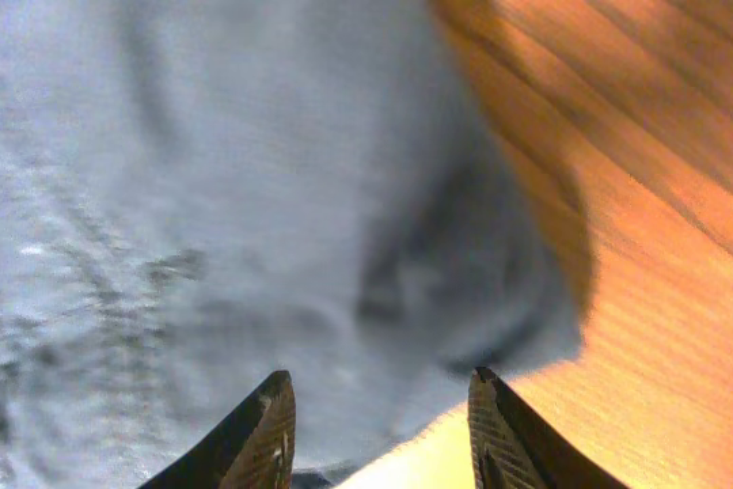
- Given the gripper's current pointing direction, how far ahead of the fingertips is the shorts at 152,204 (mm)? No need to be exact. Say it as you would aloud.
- Ninety-two millimetres
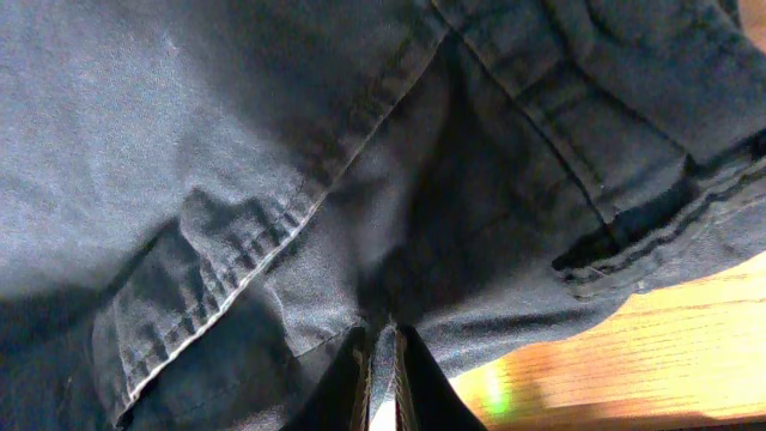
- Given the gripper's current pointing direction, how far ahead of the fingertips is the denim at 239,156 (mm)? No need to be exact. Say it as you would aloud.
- Forty-one millimetres
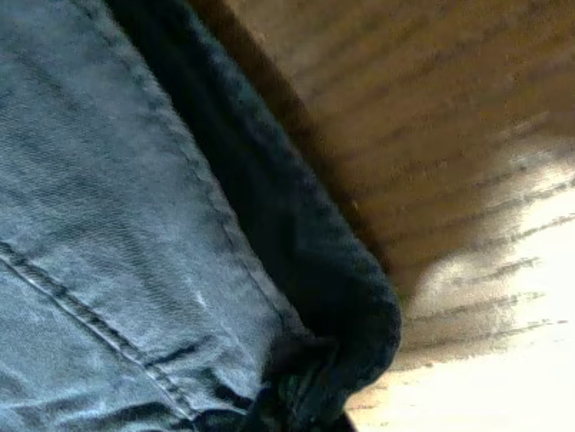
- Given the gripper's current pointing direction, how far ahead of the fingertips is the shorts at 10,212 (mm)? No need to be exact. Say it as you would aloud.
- Twenty-one millimetres
